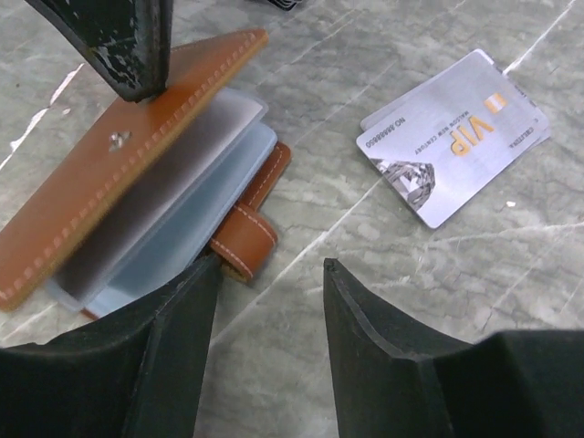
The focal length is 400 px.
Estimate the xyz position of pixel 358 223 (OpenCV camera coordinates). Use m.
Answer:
(0.029, 0.002, 0.177)

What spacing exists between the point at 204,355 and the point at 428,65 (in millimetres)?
180

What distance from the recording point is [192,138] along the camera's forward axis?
0.430ft

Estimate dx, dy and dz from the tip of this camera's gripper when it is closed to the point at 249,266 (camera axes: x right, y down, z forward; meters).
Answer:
(-0.007, 0.000, 0.003)

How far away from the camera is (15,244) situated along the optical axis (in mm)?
103

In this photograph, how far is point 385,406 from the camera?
0.059 m

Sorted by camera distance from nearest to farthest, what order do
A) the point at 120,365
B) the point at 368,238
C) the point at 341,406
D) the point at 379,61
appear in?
the point at 120,365 < the point at 341,406 < the point at 368,238 < the point at 379,61

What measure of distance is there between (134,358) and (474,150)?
0.580 feet

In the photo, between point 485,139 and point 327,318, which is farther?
point 485,139

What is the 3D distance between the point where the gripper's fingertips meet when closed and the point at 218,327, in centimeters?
3.3

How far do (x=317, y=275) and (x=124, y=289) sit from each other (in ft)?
0.249

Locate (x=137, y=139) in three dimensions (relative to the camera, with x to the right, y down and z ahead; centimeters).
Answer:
(-4.2, -2.2, 10.6)

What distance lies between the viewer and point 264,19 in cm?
20.2

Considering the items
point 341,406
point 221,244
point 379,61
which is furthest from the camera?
point 379,61

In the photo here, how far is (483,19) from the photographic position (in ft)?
0.734

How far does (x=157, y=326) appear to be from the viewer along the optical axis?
0.083 meters

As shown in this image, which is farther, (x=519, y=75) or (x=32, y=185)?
(x=519, y=75)

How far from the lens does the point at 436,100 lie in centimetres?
19.6

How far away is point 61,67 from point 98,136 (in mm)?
77

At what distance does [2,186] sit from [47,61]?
0.205 feet

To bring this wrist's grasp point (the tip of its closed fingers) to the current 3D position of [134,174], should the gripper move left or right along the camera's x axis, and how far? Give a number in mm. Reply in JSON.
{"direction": "left", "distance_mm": 30}

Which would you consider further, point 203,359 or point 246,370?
point 246,370

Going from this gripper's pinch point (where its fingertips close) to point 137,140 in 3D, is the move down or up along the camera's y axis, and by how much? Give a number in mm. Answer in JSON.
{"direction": "up", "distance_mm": 39}

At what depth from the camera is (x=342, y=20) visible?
8.24 inches

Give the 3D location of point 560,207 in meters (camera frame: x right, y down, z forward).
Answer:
(0.131, -0.006, 0.195)

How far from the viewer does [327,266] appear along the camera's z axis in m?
0.137

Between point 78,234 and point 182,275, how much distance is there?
3.8 centimetres
